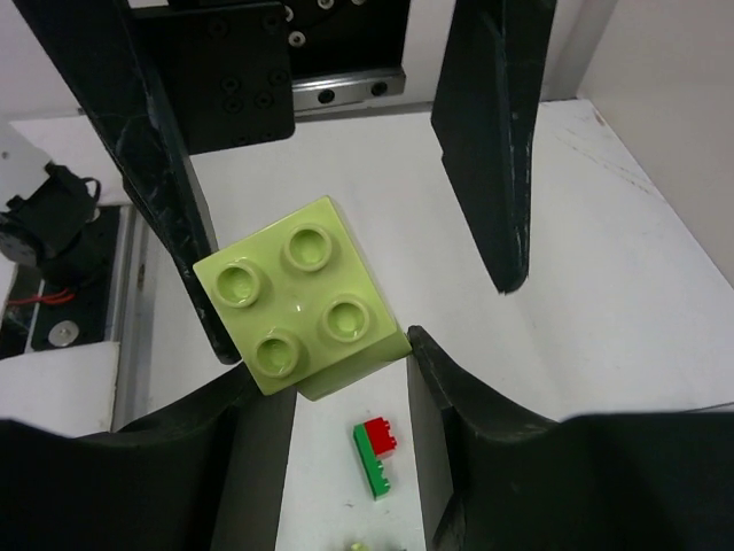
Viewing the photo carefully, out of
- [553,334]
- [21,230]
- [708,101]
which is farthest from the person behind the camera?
[708,101]

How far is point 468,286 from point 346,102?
0.41m

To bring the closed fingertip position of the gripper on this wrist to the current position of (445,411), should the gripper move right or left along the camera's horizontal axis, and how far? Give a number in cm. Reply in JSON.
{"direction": "right", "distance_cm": 1.8}

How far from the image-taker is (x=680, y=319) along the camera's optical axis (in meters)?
0.53

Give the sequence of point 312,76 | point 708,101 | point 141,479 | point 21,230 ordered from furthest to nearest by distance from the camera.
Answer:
point 708,101, point 21,230, point 312,76, point 141,479

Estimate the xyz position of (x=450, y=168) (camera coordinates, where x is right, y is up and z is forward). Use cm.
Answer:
(2.8, 3.9, 15.8)

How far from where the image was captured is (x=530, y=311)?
530 mm

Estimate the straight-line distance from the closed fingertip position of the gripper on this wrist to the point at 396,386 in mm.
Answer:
337

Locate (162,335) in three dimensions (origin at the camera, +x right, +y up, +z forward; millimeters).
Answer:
(-226, -62, 493)

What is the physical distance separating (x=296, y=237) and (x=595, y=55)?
837mm

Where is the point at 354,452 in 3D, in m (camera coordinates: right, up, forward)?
(-0.014, -0.167, 0.433)

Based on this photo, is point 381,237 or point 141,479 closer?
point 141,479

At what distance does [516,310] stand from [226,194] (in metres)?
0.41

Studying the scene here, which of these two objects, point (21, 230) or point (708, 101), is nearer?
point (21, 230)

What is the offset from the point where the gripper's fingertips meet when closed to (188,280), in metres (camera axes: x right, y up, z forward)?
(-0.040, 0.019, -0.037)

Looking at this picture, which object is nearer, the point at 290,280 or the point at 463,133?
the point at 290,280

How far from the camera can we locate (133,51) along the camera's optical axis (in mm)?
97

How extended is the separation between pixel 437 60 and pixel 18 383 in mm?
727

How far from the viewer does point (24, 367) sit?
463 millimetres

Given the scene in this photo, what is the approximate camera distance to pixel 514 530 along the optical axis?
0.155 ft

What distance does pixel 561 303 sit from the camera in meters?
0.54

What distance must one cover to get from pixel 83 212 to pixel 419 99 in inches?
22.54

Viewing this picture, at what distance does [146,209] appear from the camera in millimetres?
109

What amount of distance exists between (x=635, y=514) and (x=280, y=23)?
0.456 feet

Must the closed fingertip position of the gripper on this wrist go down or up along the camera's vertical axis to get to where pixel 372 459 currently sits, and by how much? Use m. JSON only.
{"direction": "down", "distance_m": 0.142}

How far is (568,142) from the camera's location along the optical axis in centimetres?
70.5

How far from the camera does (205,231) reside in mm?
113
